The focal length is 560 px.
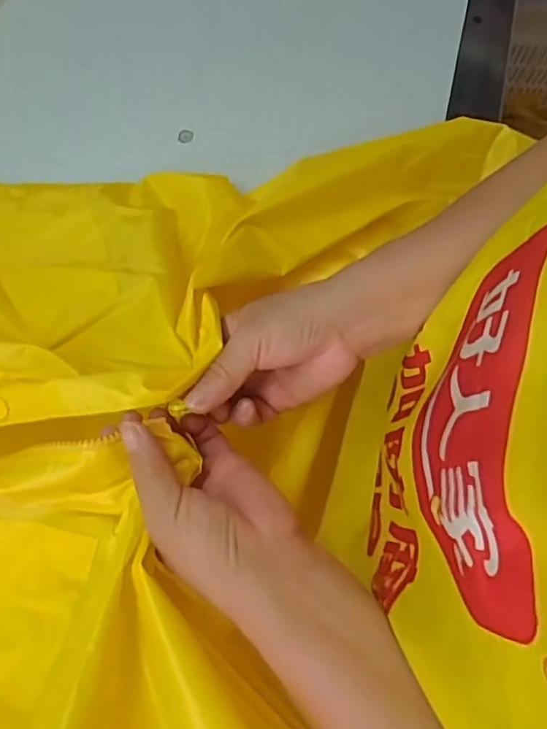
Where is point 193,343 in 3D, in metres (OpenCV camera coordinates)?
(-0.052, -0.016, 0.348)

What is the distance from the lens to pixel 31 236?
1.471 ft

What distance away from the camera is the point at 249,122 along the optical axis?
530 millimetres

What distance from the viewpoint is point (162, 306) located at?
365 millimetres

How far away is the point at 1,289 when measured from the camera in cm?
42.5

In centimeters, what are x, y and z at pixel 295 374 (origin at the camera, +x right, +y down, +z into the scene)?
(1.1, 0.3, 35.6)

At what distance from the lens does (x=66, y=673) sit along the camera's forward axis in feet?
0.953

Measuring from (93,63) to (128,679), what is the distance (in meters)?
0.548

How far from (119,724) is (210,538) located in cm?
8.8

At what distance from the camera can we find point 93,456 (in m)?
0.307

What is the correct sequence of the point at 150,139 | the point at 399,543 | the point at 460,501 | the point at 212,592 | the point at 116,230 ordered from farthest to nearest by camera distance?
the point at 150,139 > the point at 116,230 > the point at 399,543 > the point at 212,592 > the point at 460,501

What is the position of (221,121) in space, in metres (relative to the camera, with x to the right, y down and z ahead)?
(-0.053, -0.243, 0.524)

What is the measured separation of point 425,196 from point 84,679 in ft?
1.347

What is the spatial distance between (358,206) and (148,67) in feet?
0.931

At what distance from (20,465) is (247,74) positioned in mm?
446

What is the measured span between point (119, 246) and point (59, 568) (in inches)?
8.74

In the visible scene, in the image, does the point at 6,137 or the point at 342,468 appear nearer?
the point at 342,468

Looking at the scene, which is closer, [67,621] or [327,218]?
[67,621]

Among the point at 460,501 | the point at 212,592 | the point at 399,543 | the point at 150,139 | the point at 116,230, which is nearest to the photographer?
the point at 460,501

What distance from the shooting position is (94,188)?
18.27 inches

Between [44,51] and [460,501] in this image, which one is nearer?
[460,501]

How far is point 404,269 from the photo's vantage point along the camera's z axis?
0.335 metres

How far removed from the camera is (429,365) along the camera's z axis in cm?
34.1
